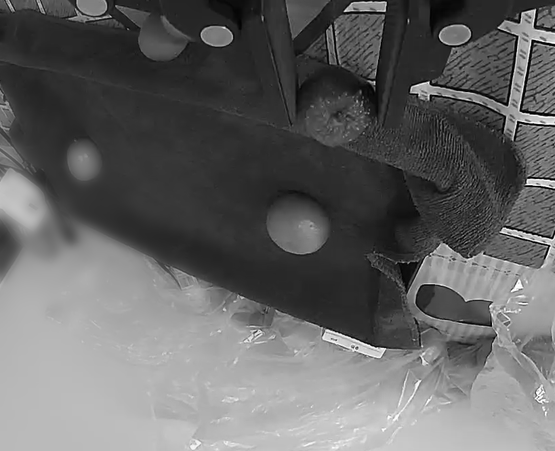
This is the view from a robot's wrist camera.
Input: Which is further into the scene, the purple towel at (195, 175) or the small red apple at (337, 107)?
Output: purple towel
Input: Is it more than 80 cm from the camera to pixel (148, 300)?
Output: no
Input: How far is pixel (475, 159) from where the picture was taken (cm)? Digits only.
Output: 16.1
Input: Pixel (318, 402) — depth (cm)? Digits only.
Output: 37.6
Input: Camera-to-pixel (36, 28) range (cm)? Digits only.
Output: 22.8
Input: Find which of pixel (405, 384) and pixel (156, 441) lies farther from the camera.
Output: pixel (156, 441)
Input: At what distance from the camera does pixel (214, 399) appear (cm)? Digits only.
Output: 41.3
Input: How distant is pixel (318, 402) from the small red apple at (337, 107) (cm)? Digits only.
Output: 33.8
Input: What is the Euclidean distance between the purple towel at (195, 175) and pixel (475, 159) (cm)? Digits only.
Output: 19.8
